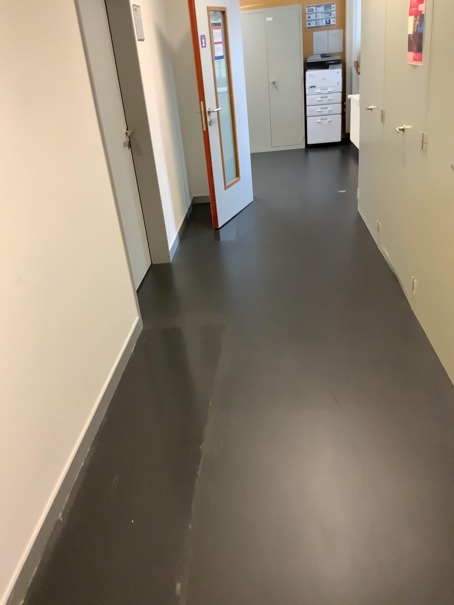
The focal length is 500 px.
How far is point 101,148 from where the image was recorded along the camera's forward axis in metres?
2.64

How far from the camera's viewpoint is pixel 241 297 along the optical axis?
3.31 metres

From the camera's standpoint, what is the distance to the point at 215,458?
2.04 meters

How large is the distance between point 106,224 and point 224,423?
1.18 m

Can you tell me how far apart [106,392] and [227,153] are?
291 cm

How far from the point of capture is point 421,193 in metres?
2.59

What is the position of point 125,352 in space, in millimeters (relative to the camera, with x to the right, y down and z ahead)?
(-561, 314, 2801)

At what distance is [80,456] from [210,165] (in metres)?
2.93

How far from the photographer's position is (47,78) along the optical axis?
1959 mm

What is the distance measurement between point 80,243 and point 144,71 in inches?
80.5

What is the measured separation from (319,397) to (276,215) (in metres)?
2.76

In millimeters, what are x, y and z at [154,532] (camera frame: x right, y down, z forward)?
(-252, 823, 1753)

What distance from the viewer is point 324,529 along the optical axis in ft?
5.54

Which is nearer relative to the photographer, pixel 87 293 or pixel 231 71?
pixel 87 293

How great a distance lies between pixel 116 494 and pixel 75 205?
120cm

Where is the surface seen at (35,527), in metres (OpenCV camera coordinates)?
(-0.65, 0.79, 1.73)

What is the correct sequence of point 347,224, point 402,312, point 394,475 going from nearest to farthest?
point 394,475
point 402,312
point 347,224

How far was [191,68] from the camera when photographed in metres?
4.36

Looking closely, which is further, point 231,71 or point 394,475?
point 231,71

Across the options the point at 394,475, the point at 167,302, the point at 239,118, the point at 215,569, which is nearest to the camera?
the point at 215,569

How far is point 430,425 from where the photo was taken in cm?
207

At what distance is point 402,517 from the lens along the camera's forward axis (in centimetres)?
170

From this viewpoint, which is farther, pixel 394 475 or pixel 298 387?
pixel 298 387
